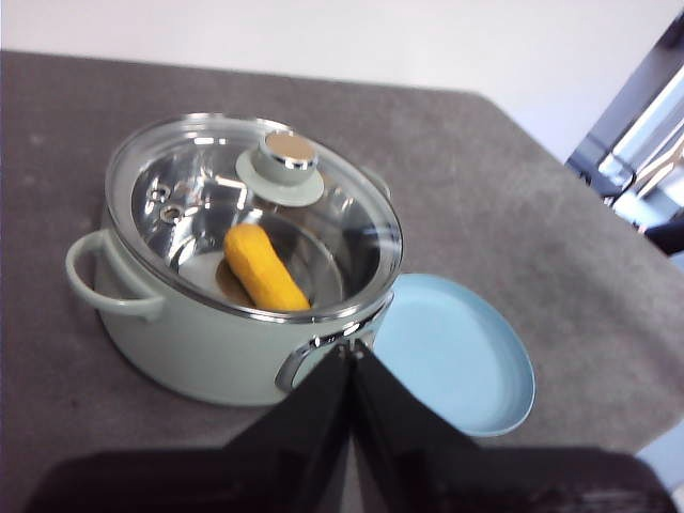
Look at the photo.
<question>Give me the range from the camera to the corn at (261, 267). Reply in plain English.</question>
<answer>It's 42.3 cm away.</answer>
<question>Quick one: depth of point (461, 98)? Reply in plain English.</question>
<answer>Around 110.7 cm.</answer>
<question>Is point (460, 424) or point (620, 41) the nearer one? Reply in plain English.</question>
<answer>The closer one is point (460, 424).</answer>
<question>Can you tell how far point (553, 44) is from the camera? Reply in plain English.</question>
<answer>The depth is 119.3 cm.</answer>
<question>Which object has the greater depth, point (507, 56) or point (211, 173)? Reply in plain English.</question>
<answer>The farther one is point (507, 56).</answer>
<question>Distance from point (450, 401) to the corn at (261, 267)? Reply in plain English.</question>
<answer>I'd say 23.3 cm.</answer>
